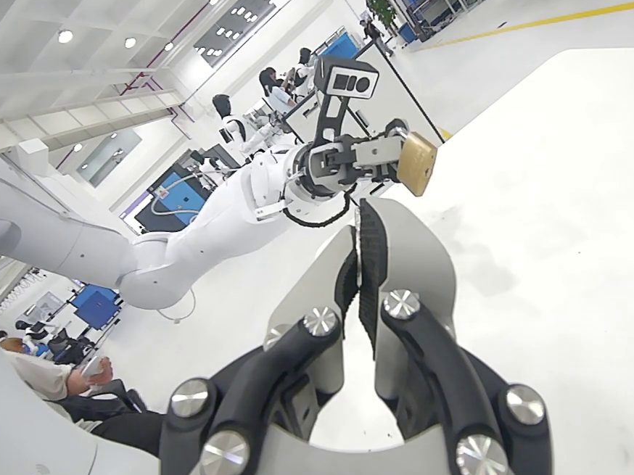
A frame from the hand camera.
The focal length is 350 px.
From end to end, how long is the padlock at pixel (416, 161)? Around 2.0 in.
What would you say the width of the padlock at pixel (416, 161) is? Around 1.3 in.
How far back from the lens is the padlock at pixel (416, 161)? Around 12.3 in.
